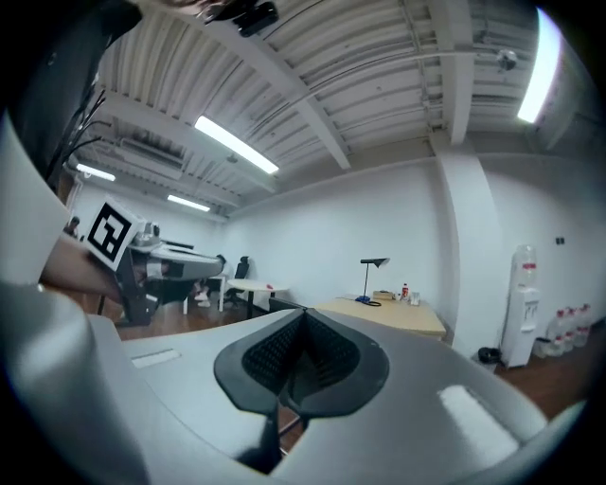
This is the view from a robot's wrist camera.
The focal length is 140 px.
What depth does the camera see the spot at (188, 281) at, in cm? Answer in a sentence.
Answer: The spot at (188, 281) has a depth from the camera of 16.6 cm.
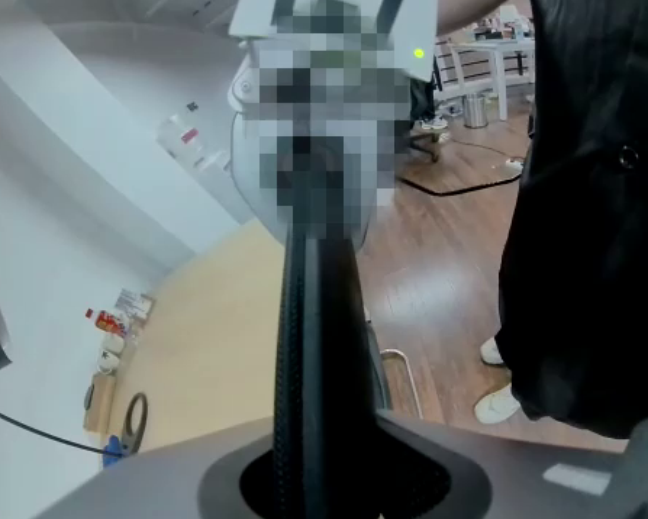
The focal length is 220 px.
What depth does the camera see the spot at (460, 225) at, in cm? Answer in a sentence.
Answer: The spot at (460, 225) has a depth from the camera of 117.8 cm.
